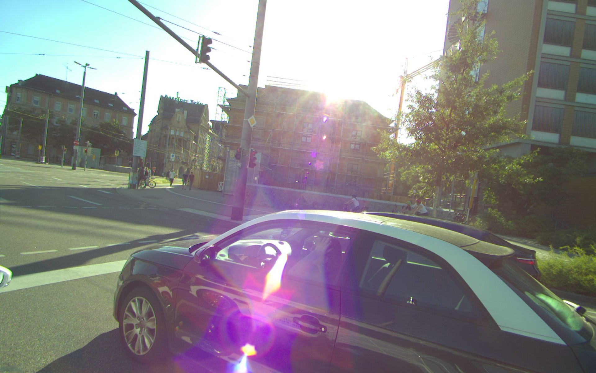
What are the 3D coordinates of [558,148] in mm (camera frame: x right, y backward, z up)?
(19562, -23134, 3361)

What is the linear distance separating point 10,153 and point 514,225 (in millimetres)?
94644

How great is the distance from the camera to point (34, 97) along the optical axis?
231 ft

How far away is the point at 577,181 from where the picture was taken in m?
24.6

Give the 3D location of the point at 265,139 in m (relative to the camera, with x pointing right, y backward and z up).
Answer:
(-4.16, -38.18, 6.64)

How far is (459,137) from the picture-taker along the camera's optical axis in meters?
8.66

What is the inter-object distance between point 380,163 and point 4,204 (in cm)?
3457

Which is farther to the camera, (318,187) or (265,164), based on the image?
(318,187)

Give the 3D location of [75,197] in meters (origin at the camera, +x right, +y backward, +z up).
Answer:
(-10.66, -14.59, -0.11)

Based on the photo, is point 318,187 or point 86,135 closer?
point 318,187

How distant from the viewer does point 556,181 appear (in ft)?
71.5

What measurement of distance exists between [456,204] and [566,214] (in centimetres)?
1630

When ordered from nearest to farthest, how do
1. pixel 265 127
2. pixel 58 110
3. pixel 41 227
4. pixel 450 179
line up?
pixel 41 227, pixel 450 179, pixel 265 127, pixel 58 110

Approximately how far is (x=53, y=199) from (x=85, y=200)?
4.04ft

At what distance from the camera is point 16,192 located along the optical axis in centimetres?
1297

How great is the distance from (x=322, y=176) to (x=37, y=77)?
78.3 meters

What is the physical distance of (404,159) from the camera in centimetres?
1040

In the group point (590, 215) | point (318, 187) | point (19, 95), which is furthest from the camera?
point (19, 95)

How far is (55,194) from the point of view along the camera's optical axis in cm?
1448

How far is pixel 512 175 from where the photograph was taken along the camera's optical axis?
8.53 metres

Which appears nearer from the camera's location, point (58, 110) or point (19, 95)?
point (19, 95)

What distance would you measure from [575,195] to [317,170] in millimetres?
23420

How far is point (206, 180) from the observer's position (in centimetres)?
3450
